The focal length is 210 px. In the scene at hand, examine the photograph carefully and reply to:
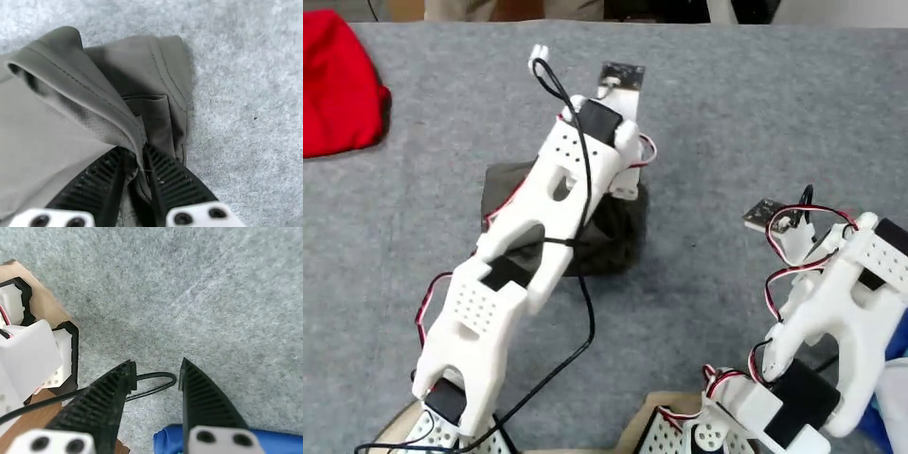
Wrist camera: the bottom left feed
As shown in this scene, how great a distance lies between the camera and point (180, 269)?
0.142 m

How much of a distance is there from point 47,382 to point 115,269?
0.123 meters

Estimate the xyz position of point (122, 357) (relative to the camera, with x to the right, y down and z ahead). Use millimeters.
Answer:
(-23, 18, 187)

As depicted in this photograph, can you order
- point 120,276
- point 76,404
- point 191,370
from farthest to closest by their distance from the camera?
point 120,276, point 191,370, point 76,404

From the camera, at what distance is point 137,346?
17.8 cm

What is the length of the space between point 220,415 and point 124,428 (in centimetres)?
16.7

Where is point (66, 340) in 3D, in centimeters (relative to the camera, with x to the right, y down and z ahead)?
(-6.9, 0.2, 18.2)

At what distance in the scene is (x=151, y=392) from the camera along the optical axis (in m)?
0.194

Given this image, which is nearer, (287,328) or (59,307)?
(287,328)

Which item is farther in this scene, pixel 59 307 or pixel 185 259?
pixel 59 307

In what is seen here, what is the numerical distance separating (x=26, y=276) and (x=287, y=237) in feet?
0.610

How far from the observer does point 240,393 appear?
17.4cm

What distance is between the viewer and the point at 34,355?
149 mm

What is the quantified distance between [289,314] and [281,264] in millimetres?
33

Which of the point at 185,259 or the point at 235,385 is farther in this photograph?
the point at 235,385

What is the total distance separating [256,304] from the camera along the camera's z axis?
0.140 m

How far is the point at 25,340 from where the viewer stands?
14.0 centimetres

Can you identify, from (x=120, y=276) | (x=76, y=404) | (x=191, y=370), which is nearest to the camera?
(x=76, y=404)

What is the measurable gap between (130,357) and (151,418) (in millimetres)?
71

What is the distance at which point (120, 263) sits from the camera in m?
0.150

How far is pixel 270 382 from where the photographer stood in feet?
0.538

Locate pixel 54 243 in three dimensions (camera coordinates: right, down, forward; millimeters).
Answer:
(-68, -68, 155)

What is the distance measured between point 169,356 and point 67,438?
0.366 feet
